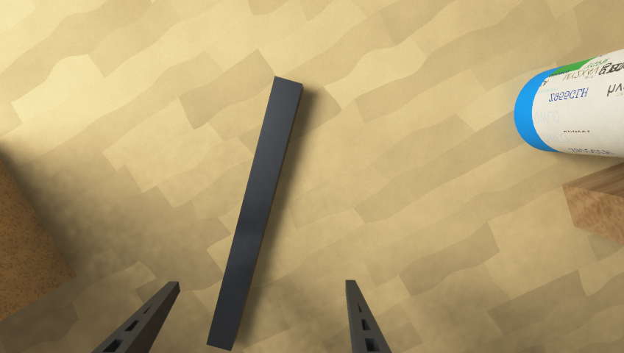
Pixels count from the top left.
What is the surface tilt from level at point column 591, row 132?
90°.

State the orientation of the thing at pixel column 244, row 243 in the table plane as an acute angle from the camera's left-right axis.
74°.

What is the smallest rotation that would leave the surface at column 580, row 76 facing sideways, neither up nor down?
0°.

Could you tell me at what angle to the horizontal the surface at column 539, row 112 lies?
90°.

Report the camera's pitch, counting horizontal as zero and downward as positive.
82°.

